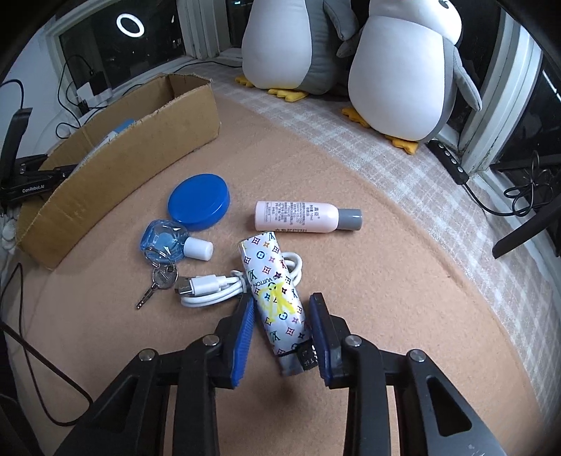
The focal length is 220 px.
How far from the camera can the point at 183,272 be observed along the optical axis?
13.7 centimetres

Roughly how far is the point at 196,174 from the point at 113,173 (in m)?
0.08

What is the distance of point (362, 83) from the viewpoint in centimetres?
17.2

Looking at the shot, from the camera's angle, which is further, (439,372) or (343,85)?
(343,85)

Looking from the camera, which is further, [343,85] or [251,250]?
[343,85]

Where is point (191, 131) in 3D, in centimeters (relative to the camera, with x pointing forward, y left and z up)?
(17.4, 8.6, 10.8)

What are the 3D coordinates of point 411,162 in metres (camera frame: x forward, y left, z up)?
(0.192, -0.141, 0.088)

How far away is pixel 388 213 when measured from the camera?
0.514ft

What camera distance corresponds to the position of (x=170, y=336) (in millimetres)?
117

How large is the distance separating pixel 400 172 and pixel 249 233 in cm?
15.7

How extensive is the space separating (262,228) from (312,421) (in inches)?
4.90

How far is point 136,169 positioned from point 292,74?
0.731ft

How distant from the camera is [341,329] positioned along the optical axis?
86 mm

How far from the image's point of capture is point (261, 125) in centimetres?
21.7

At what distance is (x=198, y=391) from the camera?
5.1 centimetres

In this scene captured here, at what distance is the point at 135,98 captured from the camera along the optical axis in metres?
0.21

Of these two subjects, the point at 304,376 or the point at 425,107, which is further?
the point at 425,107

